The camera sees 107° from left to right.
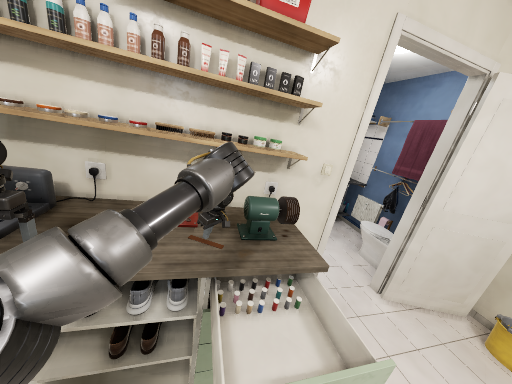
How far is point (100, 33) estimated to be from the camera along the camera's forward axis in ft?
2.429

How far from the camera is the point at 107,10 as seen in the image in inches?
28.74

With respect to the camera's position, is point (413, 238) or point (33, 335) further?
point (413, 238)

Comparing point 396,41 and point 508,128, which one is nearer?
point 396,41

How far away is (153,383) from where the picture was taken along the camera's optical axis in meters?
0.946

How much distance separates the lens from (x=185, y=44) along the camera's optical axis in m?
0.803

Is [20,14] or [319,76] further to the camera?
[319,76]

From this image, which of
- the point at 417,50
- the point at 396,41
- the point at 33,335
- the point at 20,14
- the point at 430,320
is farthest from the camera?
the point at 430,320

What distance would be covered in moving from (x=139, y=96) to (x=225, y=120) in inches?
16.06

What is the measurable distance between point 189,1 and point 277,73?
1.544 ft

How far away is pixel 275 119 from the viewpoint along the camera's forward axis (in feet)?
3.558

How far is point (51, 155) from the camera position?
34.86 inches

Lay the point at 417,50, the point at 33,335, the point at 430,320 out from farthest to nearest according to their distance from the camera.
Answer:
the point at 430,320 → the point at 417,50 → the point at 33,335

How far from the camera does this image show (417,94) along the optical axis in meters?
2.603

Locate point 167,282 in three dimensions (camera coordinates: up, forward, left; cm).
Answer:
(-43.8, 92.0, 42.8)

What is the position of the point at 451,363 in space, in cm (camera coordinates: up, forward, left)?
(-128.5, 142.5, -146.4)

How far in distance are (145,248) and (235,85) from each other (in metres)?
0.793

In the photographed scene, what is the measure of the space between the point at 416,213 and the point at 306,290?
4.780 ft

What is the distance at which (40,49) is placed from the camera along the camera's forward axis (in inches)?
29.77

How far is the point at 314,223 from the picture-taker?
56.33 inches

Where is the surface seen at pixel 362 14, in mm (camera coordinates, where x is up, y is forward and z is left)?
(937, 1004, -562)

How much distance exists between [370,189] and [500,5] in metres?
2.320

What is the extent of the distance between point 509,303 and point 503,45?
2121mm
